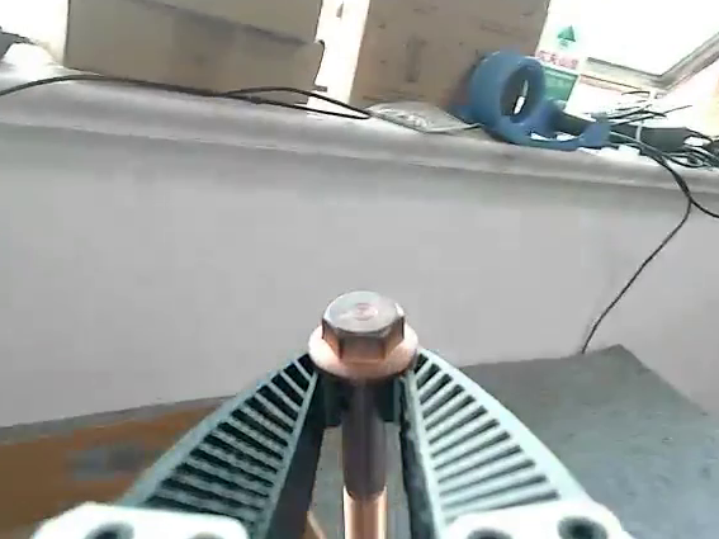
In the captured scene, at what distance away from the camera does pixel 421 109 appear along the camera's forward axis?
1.604 feet

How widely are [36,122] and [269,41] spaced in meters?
0.160

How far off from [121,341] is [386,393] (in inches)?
15.49

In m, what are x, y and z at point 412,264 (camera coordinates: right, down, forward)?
(0.051, -0.005, 0.547)

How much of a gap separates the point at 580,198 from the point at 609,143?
0.063 metres

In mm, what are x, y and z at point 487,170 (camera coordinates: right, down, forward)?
(113, -87, 501)

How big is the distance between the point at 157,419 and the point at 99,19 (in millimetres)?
256

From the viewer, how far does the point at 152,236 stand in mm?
431

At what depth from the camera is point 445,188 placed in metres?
0.526

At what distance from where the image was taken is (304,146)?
42.4 cm

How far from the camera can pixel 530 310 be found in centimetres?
64.8

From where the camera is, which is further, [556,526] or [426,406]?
[426,406]

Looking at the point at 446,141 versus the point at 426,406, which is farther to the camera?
the point at 446,141

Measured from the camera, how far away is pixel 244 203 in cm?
45.1

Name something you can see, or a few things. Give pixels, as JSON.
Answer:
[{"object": "window", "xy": [663, 1]}]

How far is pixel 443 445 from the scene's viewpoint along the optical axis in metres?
0.089

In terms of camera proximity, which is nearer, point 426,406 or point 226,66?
point 426,406

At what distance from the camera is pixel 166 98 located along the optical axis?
1.235ft
